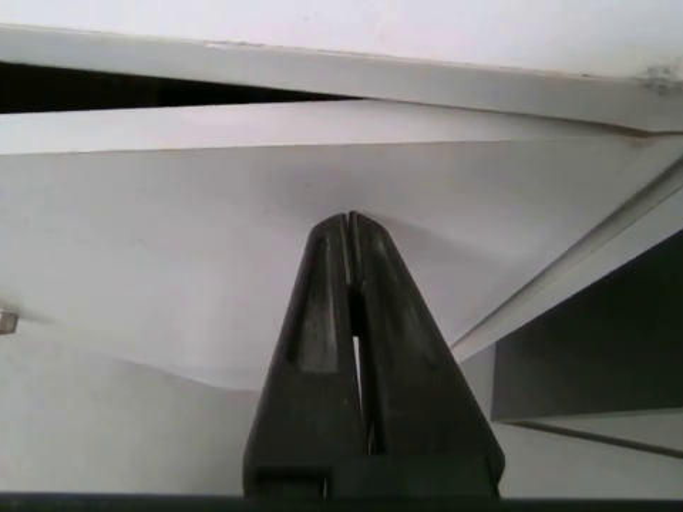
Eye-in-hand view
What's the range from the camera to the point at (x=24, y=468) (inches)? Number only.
35.2

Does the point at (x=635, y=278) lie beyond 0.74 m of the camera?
no

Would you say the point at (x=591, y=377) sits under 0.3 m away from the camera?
no

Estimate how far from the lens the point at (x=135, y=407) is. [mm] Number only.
923

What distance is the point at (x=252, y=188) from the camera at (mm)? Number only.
145

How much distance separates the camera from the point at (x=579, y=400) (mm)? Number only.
521

